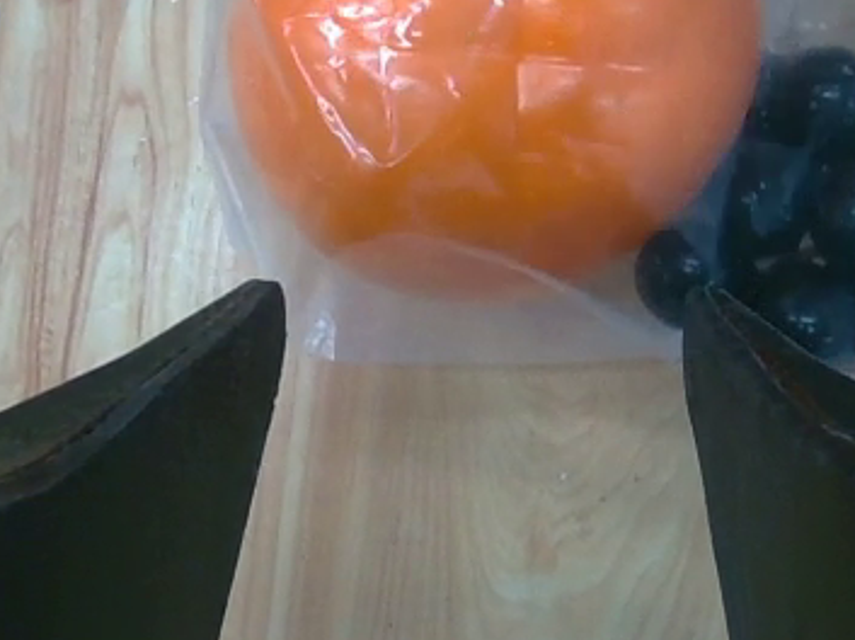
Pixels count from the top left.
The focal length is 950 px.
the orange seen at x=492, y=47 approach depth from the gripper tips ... 2 cm.
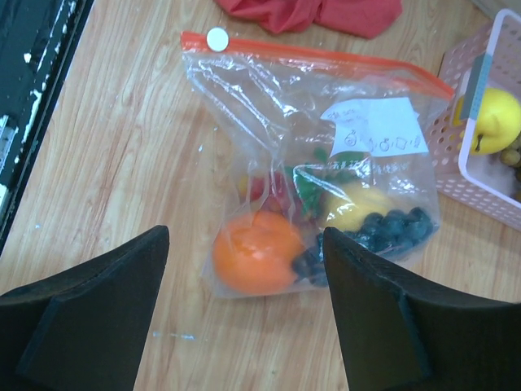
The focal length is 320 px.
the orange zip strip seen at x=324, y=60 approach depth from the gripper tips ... 16 cm.
